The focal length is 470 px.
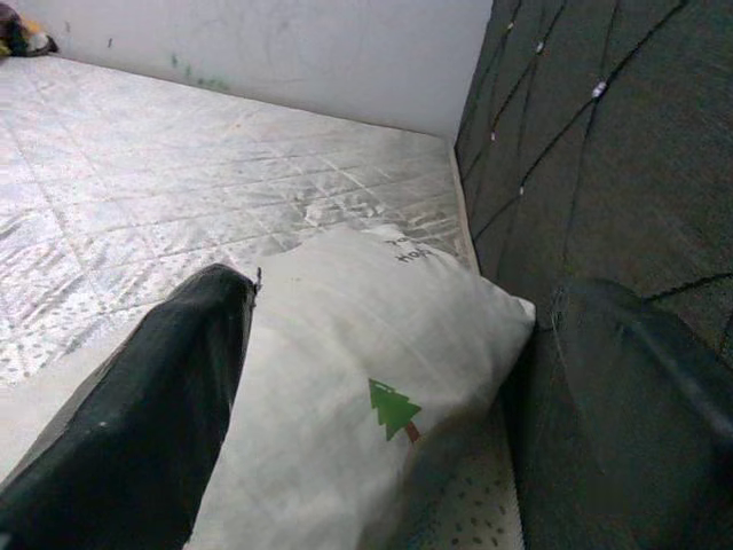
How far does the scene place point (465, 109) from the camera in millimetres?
1245

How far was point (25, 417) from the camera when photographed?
0.32m

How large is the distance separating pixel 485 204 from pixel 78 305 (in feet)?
2.18

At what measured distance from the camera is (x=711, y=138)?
308mm

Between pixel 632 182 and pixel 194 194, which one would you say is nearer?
pixel 632 182

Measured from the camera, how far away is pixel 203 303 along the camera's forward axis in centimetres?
7.8

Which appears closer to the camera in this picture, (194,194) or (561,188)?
(561,188)

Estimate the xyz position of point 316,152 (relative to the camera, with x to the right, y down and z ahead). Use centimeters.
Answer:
(-12.2, -28.5, 111.6)

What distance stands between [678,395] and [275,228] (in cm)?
79.2

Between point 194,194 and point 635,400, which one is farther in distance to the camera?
point 194,194

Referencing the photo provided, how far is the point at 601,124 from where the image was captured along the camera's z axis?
1.519 feet

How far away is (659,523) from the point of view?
69mm

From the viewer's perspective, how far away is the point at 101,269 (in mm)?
661

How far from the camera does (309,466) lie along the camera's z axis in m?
0.31

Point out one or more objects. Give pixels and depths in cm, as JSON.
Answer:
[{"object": "pillow", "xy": [368, 389], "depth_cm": 36.3}]

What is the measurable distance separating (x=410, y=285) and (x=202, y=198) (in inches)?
21.08

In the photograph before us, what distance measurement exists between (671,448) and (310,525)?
0.899 feet

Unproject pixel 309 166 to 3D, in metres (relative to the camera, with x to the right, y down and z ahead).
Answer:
(-0.130, -0.236, 1.047)
